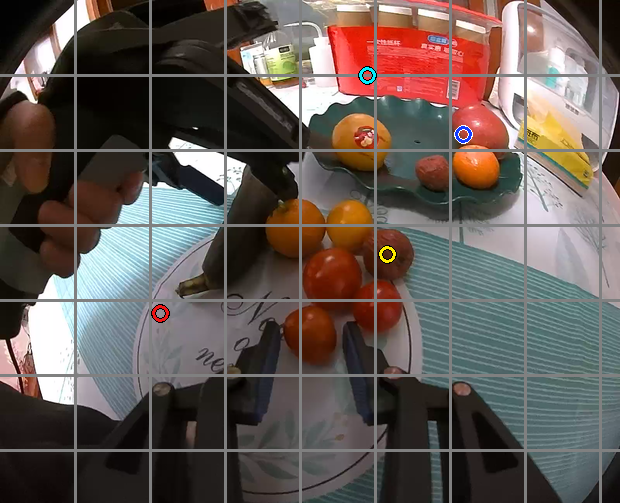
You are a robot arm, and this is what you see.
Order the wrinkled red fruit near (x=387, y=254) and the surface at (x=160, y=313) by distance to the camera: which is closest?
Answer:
the wrinkled red fruit near (x=387, y=254)
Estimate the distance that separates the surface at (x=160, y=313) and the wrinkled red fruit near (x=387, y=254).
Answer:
17.1 cm
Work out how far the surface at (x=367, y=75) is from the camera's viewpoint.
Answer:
30.8 cm
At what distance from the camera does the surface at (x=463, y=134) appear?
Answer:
17.0 cm
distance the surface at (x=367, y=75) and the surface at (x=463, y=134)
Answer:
25.5 cm
